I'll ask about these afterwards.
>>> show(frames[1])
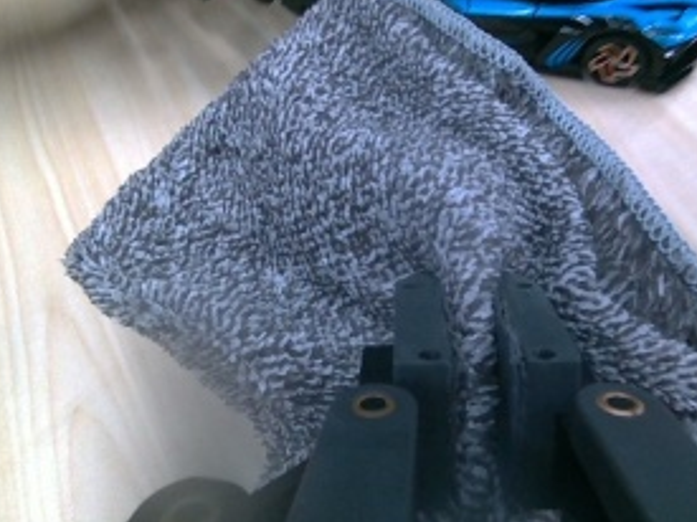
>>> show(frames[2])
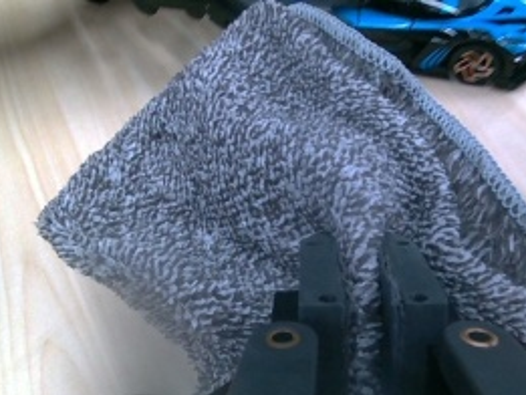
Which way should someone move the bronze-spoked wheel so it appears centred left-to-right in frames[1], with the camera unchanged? left
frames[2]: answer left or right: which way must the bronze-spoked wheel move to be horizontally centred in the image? left
